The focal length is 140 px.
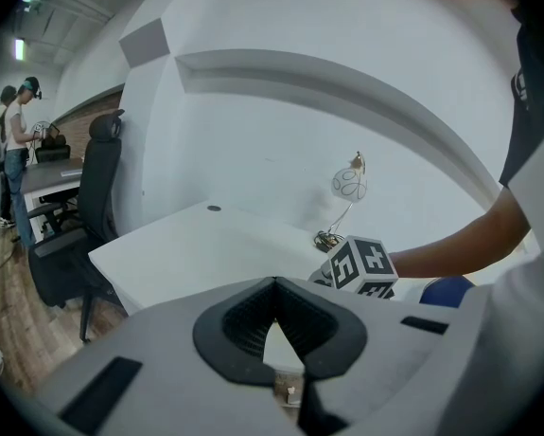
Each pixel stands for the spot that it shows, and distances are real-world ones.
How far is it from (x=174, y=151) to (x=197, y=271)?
31.18 inches

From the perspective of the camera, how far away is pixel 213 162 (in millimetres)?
708

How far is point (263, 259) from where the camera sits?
43.6 centimetres

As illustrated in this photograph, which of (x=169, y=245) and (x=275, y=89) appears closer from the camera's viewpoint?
(x=169, y=245)

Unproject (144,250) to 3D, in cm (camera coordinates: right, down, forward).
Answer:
(-33.8, 9.1, 30.3)

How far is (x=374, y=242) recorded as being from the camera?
17.6 cm

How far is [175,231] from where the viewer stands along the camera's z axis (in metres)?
0.426

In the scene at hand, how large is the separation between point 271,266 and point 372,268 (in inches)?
12.10

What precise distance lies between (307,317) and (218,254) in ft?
1.231

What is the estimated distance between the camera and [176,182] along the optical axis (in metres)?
0.791

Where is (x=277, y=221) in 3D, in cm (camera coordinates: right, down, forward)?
(3.0, 1.8, 74.8)

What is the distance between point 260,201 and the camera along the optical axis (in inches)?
28.92

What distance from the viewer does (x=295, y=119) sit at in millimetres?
570

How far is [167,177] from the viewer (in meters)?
0.762

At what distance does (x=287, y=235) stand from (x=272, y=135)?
0.476 m

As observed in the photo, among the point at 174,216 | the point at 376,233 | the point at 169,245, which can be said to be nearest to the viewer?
the point at 169,245

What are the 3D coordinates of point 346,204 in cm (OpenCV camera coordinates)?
(37.6, -6.6, 66.6)

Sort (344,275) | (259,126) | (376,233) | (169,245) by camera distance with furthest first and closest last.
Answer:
(376,233)
(259,126)
(169,245)
(344,275)

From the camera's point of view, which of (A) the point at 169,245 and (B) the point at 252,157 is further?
(B) the point at 252,157

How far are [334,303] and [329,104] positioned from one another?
75.7cm

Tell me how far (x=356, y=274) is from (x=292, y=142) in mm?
625

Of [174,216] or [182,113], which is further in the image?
[182,113]

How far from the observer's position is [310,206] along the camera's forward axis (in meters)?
0.698
